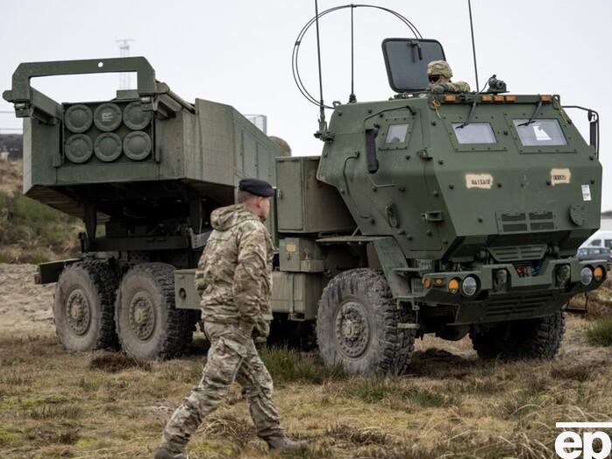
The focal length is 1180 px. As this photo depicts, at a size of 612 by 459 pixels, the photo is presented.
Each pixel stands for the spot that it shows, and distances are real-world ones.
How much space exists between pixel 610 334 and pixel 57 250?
59.4 feet

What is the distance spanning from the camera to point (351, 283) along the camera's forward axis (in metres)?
11.7

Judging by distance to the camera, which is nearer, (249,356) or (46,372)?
(249,356)

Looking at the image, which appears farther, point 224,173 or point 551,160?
point 224,173

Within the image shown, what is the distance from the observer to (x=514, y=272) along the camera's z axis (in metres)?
11.1

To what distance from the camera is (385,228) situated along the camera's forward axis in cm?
1163

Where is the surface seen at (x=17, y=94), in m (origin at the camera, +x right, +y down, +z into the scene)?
(-3.38, -1.58, 13.80)

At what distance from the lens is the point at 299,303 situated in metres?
12.6

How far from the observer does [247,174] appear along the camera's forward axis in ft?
49.2

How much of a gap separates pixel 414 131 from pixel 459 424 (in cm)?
359

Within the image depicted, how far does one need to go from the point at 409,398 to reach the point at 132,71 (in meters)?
5.61

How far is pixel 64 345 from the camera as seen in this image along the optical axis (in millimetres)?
15717

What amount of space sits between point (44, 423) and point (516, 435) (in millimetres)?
4015

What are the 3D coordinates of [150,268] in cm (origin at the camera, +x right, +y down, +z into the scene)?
(-191, 48, 1449)

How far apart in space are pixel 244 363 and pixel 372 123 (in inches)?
180

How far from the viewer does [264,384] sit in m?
7.68

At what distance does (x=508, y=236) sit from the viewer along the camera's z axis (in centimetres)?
1120

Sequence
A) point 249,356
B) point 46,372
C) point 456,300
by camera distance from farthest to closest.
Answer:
point 46,372 → point 456,300 → point 249,356

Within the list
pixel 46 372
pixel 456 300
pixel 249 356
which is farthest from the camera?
pixel 46 372

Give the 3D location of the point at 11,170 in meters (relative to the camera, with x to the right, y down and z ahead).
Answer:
(-8.86, -1.78, 35.57)

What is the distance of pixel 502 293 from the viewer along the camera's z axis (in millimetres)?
11115

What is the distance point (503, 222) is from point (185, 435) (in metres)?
4.77
